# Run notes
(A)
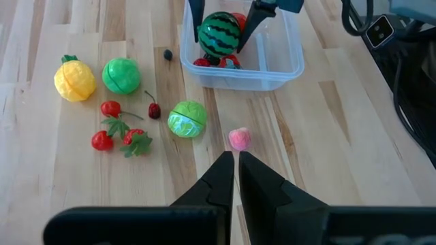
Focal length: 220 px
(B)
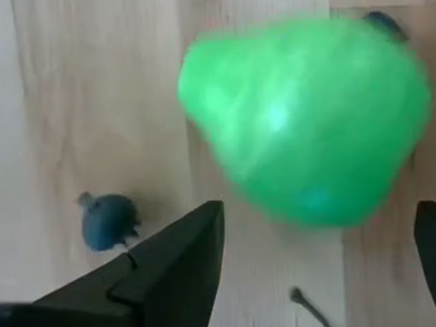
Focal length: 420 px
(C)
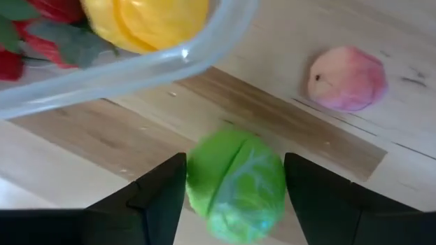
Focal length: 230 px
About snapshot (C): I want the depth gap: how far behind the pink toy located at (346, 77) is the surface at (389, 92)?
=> 22 millimeters.
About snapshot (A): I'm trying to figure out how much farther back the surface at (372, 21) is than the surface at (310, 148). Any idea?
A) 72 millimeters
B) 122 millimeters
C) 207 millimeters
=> B
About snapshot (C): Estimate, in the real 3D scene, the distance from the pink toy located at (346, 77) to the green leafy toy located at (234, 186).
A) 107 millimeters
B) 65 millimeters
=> B
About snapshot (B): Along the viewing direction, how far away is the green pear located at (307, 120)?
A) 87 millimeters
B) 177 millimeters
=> A
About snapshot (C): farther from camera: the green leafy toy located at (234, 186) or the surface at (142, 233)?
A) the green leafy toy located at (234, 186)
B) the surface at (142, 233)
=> A
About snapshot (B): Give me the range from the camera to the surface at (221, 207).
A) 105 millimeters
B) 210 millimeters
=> A
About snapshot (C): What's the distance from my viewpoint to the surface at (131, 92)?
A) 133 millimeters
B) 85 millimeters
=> A
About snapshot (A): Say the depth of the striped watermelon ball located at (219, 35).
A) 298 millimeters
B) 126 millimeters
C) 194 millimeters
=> A
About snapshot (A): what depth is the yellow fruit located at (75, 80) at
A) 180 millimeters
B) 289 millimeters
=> B
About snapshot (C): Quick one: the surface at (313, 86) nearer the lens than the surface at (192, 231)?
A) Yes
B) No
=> A
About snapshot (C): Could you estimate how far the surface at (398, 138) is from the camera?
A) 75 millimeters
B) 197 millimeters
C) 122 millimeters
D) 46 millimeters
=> C
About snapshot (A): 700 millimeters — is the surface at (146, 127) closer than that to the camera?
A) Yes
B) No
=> A
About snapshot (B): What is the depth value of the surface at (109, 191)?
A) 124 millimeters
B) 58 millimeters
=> A
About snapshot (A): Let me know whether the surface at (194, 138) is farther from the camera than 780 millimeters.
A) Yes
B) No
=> B
